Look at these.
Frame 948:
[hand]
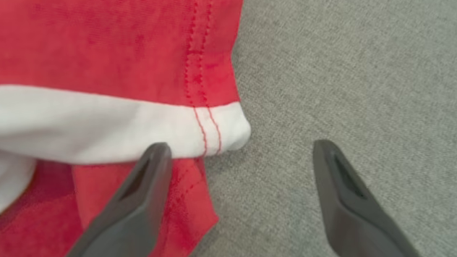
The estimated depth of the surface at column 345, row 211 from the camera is 0.081m.
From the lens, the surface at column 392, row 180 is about 0.144m away.
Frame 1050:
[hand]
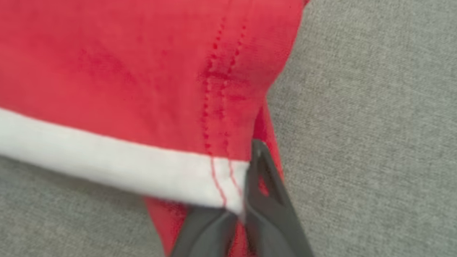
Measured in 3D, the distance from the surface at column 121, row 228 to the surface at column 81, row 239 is 0.015m.
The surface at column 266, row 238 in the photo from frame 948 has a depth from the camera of 0.127m.
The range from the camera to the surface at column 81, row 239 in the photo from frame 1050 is 0.127m.
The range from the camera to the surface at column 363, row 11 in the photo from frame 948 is 0.182m.
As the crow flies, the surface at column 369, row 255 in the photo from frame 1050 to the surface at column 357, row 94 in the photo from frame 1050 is 0.064m.
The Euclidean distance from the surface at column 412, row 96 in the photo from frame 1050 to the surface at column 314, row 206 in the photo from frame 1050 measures 0.066m.
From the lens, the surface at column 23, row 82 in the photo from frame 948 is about 0.080m away.
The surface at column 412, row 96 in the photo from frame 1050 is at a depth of 0.150m.
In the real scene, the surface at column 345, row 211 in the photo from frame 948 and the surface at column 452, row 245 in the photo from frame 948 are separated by 0.088m, point to point.
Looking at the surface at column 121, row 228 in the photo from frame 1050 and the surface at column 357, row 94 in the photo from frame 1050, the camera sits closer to the surface at column 121, row 228 in the photo from frame 1050.
